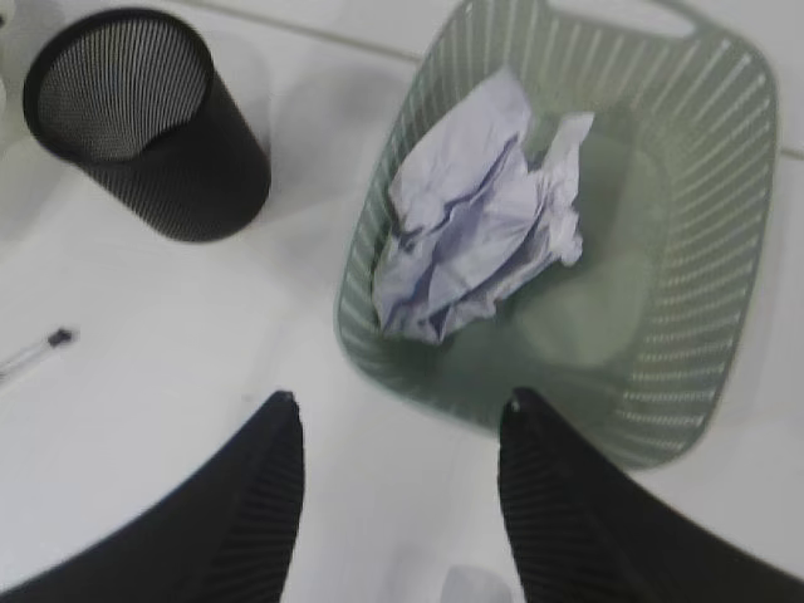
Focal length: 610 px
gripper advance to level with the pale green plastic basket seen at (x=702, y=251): 17.3cm
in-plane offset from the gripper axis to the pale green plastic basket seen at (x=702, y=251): 15.0cm right, then 3.9cm down
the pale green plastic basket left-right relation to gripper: Right
